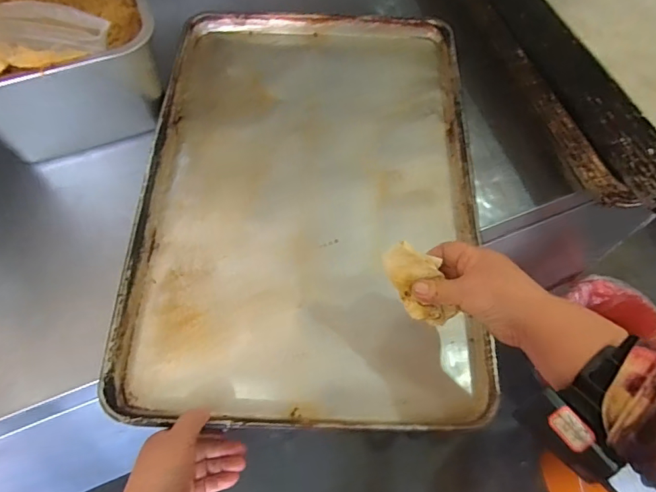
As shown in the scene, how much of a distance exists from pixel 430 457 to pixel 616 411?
0.979 meters

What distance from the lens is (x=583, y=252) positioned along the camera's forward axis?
118.6cm

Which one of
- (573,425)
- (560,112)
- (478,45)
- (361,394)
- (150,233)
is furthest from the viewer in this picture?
(478,45)

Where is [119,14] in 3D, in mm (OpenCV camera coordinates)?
(-268, -296, 601)

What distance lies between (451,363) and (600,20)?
1.618ft

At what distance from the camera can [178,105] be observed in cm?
65.6

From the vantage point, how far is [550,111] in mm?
630

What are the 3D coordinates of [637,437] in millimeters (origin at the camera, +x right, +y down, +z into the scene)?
(203, 126, 292)

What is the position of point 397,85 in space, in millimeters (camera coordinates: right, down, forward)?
(103, -237, 686)

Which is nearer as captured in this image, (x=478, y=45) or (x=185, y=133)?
(x=185, y=133)

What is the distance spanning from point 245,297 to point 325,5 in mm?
746

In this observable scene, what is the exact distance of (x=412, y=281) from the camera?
0.422m

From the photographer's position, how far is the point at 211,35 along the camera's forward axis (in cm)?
72.9

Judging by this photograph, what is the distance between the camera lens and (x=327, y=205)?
58.5cm

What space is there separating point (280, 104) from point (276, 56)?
0.097m

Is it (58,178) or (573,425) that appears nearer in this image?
(573,425)

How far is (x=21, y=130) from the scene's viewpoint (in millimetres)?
596

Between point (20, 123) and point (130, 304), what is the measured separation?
29.1cm

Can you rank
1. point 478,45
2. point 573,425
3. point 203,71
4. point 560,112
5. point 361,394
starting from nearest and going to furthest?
point 573,425 → point 361,394 → point 560,112 → point 203,71 → point 478,45

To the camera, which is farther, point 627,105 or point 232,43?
point 232,43

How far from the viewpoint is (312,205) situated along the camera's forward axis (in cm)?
58.5

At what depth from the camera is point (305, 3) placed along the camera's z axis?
98.4 centimetres

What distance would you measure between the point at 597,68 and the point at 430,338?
0.372 m
